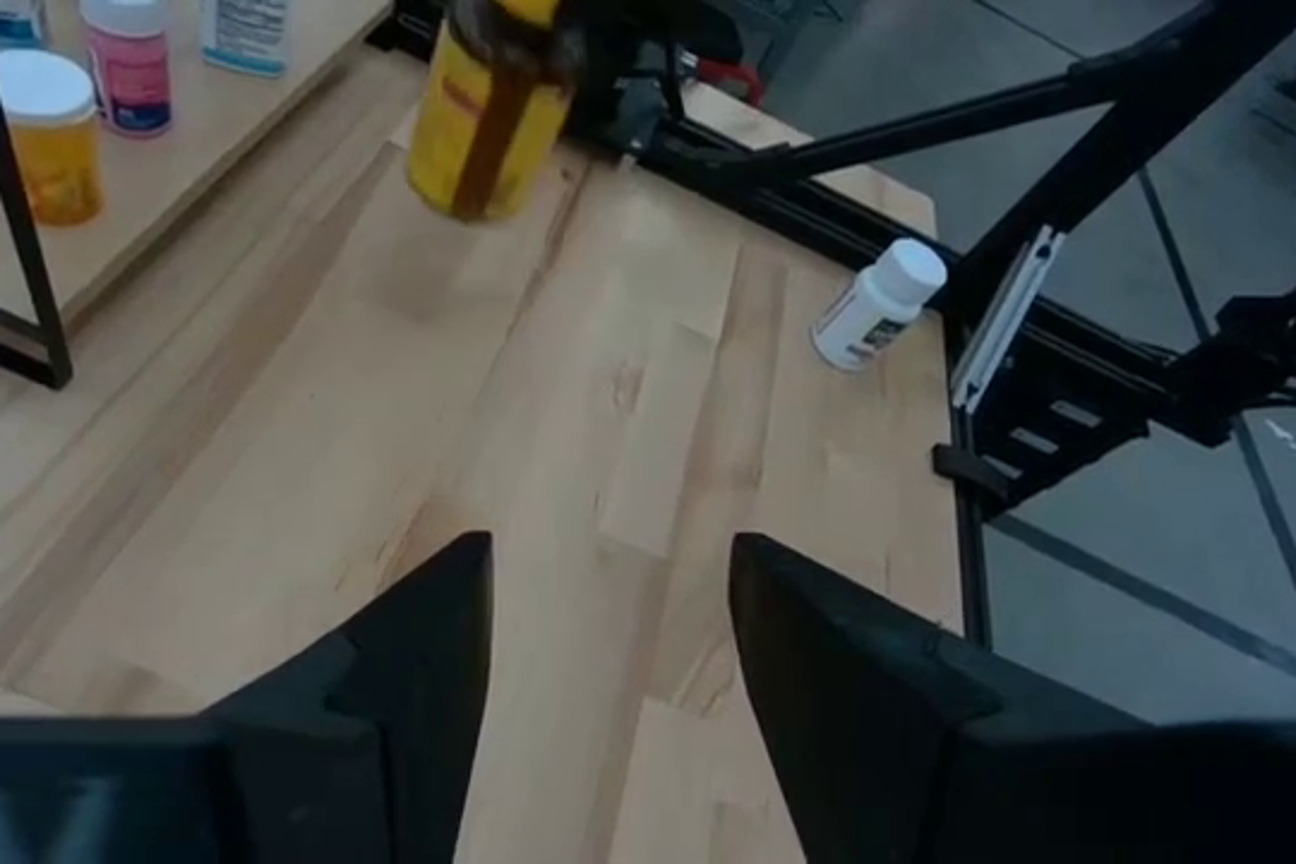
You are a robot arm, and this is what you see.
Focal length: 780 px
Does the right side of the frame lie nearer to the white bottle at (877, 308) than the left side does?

yes

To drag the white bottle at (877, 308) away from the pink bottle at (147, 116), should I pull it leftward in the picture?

no

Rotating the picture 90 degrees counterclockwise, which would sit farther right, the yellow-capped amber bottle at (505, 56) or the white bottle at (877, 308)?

the white bottle

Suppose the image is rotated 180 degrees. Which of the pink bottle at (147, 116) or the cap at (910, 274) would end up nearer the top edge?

the cap

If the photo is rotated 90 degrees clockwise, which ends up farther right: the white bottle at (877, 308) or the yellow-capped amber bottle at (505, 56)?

the yellow-capped amber bottle

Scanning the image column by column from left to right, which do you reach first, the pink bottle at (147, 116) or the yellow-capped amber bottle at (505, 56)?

the pink bottle

